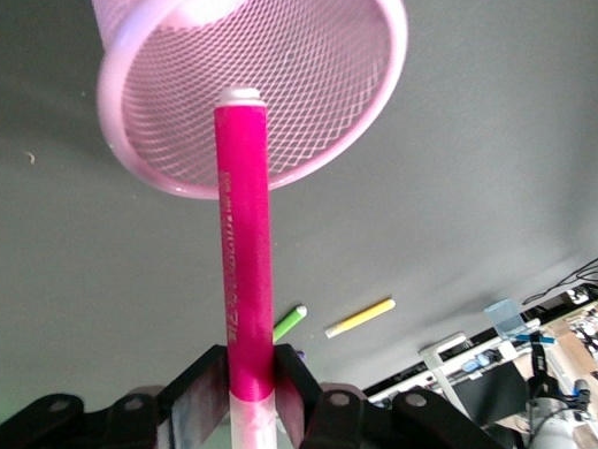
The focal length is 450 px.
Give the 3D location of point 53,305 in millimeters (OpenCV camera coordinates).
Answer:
(-208, 69, 368)

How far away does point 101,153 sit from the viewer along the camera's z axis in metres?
0.249

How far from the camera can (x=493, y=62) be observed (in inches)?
12.60

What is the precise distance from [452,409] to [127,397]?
0.265 ft

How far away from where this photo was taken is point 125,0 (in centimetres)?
10.0

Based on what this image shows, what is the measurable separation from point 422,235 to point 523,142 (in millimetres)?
166

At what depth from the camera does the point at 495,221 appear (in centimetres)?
63.6

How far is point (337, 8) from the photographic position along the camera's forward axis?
0.492ft

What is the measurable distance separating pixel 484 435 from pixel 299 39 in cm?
14.8

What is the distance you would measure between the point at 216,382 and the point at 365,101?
104mm

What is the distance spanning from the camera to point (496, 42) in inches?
11.90

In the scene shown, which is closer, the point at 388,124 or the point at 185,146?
the point at 185,146

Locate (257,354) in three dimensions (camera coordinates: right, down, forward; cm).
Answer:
(-1.3, 3.9, 13.6)

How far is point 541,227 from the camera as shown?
75.9 cm

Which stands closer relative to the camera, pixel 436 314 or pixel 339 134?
pixel 339 134

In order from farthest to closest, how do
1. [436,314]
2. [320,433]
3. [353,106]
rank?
1. [436,314]
2. [353,106]
3. [320,433]

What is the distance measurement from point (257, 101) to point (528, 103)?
0.350m

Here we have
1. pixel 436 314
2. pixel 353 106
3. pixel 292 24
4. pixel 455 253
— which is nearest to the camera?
pixel 353 106

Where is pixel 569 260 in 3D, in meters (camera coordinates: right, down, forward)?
(0.694, 0.093, 1.168)

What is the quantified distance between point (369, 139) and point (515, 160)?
0.735ft

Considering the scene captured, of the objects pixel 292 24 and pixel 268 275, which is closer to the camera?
pixel 268 275

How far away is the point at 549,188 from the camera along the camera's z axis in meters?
0.603

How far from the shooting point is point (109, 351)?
1.639 ft
